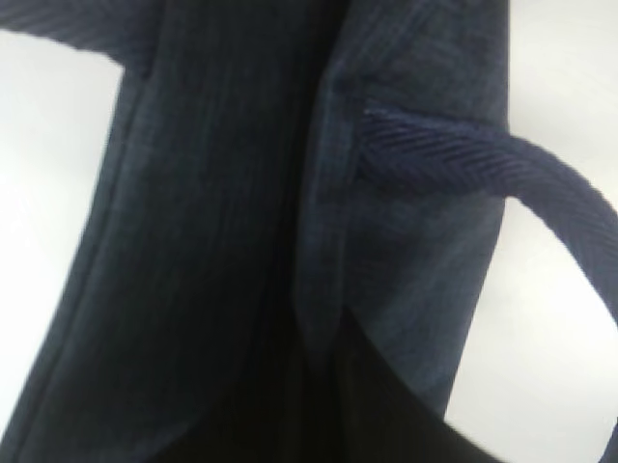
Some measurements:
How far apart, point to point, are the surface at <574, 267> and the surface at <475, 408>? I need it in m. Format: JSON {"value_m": 0.093}
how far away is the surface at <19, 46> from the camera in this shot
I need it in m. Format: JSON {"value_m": 0.275}
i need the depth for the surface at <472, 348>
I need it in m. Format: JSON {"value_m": 0.259}
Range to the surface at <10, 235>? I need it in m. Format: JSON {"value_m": 0.298}
